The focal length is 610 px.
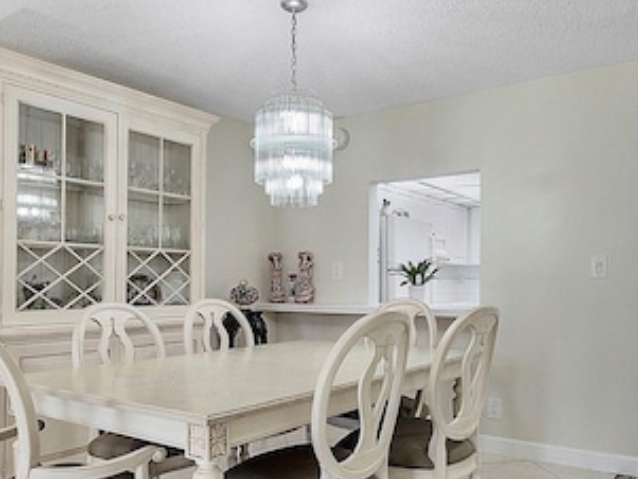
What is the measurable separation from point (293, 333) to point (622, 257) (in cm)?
236

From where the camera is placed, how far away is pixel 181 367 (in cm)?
231

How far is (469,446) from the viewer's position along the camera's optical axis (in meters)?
2.34

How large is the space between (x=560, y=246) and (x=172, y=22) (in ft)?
7.86

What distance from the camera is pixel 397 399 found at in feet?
6.11

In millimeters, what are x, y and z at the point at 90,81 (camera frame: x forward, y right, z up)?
(3165, -1129, 770)

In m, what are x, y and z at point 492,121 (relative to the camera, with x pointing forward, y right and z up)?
(3.82, 1.09, 0.72)

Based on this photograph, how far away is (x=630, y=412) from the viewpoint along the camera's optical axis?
10.6 ft

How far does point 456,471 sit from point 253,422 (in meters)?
0.99

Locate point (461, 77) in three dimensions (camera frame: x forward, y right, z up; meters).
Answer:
(3.61, 0.83, 0.93)

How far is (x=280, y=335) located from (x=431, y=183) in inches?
95.7

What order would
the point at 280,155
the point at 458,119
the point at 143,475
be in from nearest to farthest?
1. the point at 143,475
2. the point at 280,155
3. the point at 458,119

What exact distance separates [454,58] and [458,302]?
4.62 m

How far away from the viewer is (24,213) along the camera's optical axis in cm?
294

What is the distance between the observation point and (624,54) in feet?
10.5

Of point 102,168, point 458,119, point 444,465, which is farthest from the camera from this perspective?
point 458,119

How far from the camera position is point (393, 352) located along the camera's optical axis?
1863 mm

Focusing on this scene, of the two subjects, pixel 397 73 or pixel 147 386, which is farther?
pixel 397 73

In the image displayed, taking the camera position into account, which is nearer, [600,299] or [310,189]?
[310,189]

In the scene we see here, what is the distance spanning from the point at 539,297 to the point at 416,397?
113 cm

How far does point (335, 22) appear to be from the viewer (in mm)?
2867

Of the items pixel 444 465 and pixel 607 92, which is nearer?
pixel 444 465

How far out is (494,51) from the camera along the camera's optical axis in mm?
3223
